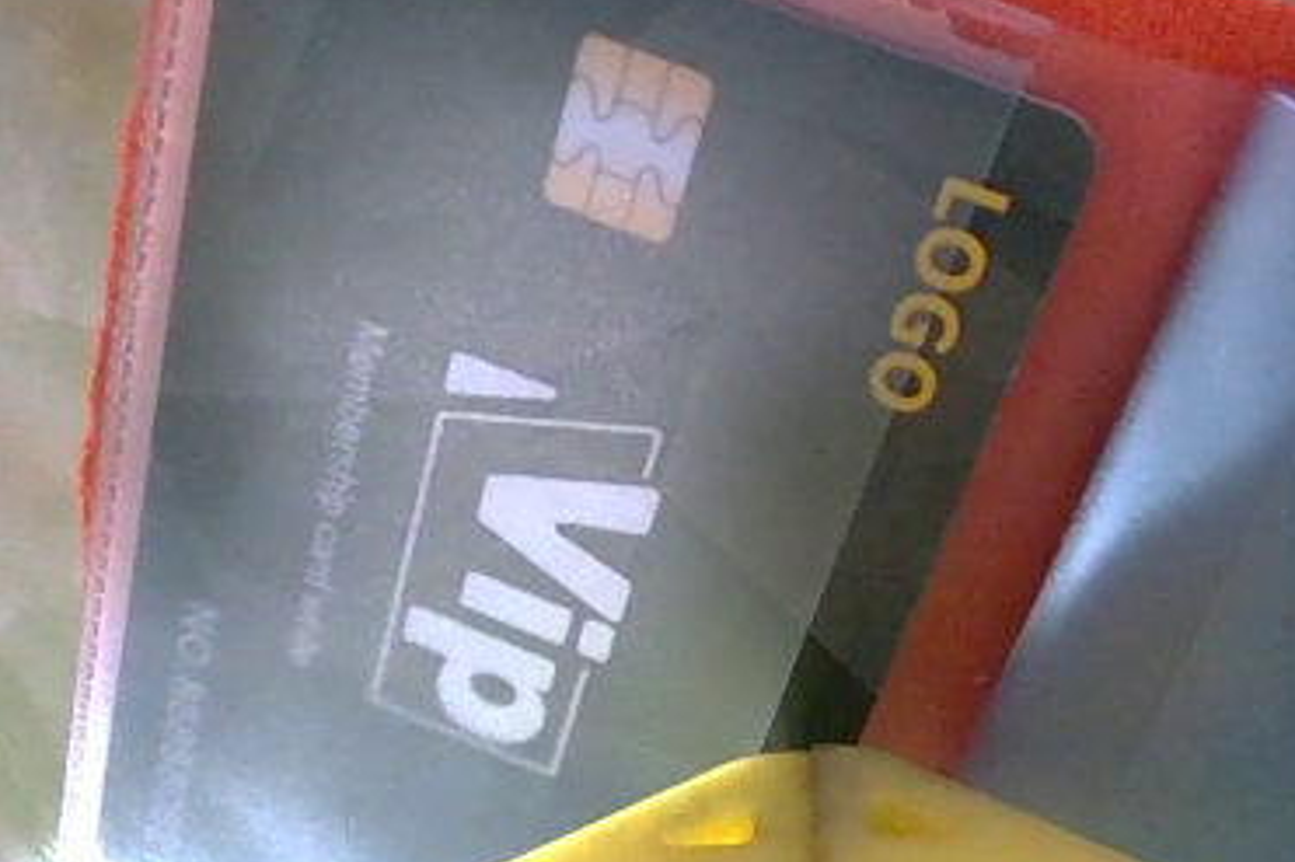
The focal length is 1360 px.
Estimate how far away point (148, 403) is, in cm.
9.5
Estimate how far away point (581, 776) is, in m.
0.095
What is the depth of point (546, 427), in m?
0.086
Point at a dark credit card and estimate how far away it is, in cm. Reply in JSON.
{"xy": [612, 287], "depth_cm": 8.2}
